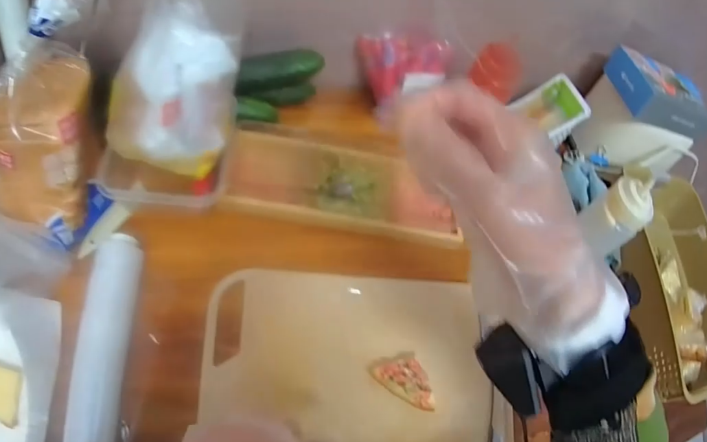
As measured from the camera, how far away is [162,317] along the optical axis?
0.37 m

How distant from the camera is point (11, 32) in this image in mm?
313

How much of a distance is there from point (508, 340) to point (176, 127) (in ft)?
1.06

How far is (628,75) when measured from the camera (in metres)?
0.49

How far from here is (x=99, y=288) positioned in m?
0.34

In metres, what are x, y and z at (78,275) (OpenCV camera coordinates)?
(-0.290, 0.055, 0.378)

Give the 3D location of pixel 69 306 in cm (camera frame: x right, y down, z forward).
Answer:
(-29.4, 8.7, 36.2)

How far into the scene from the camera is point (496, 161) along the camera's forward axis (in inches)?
8.02

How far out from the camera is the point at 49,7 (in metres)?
0.27

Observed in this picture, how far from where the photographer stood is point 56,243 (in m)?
0.36

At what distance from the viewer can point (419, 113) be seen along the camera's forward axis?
20.6cm

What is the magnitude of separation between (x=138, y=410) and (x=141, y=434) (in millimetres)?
24

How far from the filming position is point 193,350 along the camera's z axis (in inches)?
14.29

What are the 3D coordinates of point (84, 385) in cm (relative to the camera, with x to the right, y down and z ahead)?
(-23.2, 14.3, 29.5)

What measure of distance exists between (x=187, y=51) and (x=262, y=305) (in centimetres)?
25.5

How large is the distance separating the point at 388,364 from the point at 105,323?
10.84 inches
